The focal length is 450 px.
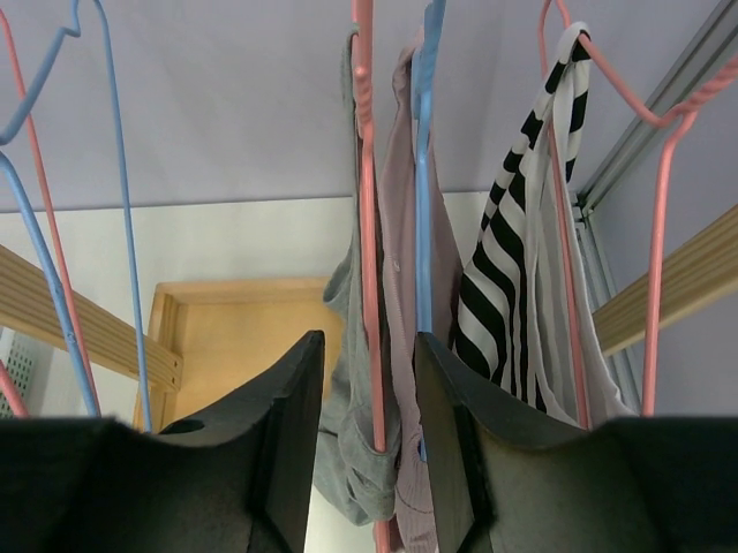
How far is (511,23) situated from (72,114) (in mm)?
513

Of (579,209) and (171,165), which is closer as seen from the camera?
(171,165)

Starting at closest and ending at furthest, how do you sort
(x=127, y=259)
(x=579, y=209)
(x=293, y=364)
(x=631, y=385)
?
(x=293, y=364) < (x=631, y=385) < (x=127, y=259) < (x=579, y=209)

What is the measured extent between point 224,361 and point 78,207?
36.5 cm

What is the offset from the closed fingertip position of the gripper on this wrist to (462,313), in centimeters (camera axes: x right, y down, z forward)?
(8.7, 1.2, 28.2)

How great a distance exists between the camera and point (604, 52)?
498 mm

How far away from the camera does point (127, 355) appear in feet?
1.534

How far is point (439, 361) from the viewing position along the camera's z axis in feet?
0.365

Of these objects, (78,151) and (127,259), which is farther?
(127,259)

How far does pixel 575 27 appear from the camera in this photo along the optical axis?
268 mm

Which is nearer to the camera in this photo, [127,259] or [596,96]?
[596,96]

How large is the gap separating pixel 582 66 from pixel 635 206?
438mm

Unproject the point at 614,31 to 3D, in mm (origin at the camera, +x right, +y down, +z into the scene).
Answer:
(256, -267, 476)

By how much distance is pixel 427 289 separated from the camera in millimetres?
201

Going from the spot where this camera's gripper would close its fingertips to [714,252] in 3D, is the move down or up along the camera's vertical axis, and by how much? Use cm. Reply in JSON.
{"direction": "up", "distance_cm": 4.0}

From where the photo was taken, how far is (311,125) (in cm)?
57.8

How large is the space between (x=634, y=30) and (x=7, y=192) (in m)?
0.862

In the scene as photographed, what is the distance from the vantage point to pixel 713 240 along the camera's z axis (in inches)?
12.76

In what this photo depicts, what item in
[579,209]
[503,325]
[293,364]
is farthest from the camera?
[579,209]

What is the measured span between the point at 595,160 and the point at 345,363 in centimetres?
48.7

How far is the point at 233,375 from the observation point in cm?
60.4

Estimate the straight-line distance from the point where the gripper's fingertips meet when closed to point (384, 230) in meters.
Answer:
0.051

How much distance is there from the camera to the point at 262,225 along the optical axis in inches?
27.81

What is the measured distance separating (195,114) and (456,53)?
317mm

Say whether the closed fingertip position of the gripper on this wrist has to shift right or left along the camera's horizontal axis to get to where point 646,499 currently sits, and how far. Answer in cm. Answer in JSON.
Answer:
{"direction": "right", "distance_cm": 2.1}

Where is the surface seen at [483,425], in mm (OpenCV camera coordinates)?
(18, 23, 72)

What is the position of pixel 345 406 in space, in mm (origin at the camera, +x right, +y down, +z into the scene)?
(-31, 135, 488)
